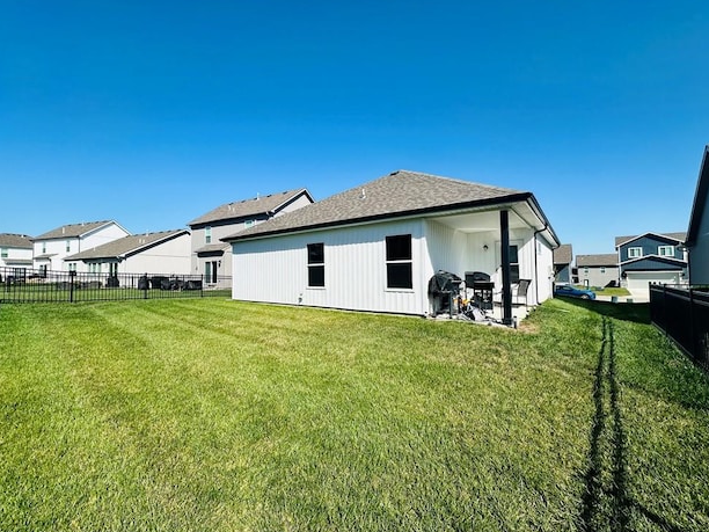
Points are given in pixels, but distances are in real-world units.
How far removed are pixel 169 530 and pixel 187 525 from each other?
0.31 feet

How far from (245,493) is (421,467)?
1.31 meters

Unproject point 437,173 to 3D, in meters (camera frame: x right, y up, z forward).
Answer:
(3.15, 3.55, 12.02)

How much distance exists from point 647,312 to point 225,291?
21.6 m

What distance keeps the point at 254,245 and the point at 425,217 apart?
7983 millimetres

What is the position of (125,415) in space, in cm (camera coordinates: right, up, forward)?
(-238, -155, 328)

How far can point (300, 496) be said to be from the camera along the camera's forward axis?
219 centimetres

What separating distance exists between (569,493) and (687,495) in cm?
79

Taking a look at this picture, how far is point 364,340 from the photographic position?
6.42 metres

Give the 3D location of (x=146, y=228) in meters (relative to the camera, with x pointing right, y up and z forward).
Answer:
(-24.42, 4.41, 36.68)

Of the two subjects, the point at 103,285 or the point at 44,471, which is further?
the point at 103,285

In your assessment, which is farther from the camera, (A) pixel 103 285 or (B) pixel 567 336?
(A) pixel 103 285

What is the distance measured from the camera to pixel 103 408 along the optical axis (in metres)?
3.43

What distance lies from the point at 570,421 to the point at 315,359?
3.45 metres

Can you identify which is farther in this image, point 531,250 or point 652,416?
point 531,250

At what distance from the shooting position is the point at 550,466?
251 cm

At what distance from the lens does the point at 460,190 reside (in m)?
8.93

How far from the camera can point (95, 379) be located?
4248 millimetres

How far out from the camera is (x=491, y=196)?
764cm

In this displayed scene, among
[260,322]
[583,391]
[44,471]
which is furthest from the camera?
[260,322]

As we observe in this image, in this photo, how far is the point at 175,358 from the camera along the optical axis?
17.2 feet

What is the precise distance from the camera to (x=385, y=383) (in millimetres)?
4248

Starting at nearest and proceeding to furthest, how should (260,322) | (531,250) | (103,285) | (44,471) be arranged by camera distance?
(44,471) < (260,322) < (531,250) < (103,285)
